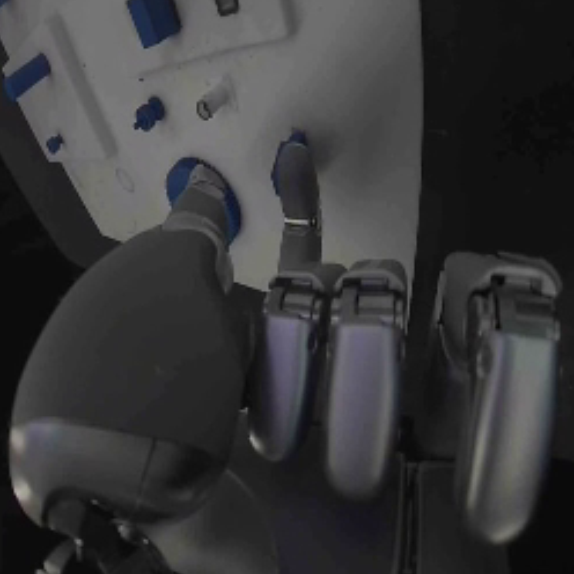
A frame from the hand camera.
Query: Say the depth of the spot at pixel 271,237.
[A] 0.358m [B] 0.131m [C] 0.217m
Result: [C]
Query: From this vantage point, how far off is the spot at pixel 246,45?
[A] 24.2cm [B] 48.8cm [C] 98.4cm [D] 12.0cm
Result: [D]
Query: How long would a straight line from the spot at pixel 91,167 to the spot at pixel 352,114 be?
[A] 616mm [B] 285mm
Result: [B]
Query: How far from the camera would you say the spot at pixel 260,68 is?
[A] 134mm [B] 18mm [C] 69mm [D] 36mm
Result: [A]
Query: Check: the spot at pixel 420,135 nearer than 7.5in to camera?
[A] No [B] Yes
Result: [B]
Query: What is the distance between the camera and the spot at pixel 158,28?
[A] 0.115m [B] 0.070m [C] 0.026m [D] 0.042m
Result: [A]
